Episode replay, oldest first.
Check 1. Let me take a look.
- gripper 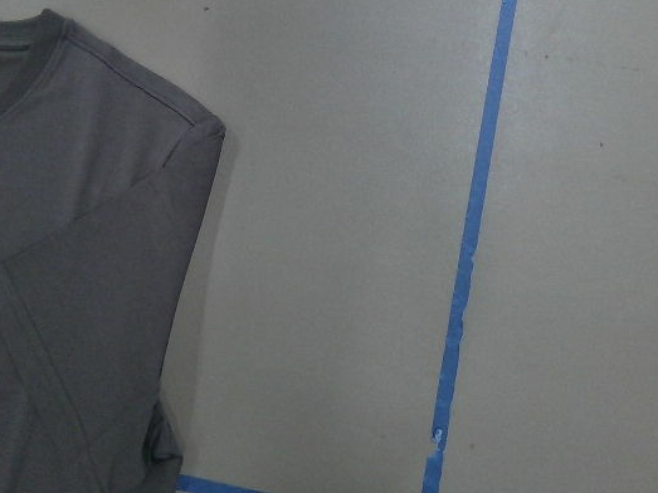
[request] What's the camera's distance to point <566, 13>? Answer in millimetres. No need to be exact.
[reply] Looks like 409 millimeters.
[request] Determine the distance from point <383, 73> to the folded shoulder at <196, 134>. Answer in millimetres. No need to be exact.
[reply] My estimate is 138 millimeters.
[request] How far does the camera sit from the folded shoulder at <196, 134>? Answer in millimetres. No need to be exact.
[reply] It's roughly 405 millimeters from the lens.
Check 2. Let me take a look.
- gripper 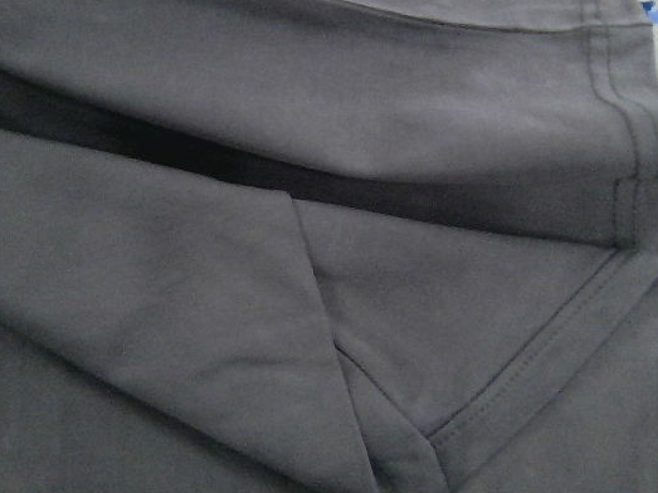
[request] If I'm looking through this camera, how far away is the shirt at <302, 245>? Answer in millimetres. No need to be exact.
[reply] Close to 186 millimeters.
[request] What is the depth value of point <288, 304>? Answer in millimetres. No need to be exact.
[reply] I'd say 183 millimeters.
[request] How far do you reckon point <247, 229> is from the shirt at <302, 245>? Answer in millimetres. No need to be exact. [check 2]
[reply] Around 19 millimeters, point to point.
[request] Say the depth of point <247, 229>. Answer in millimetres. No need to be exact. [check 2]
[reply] Maybe 186 millimeters.
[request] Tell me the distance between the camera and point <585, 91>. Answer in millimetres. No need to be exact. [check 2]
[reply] Roughly 198 millimeters from the viewpoint.
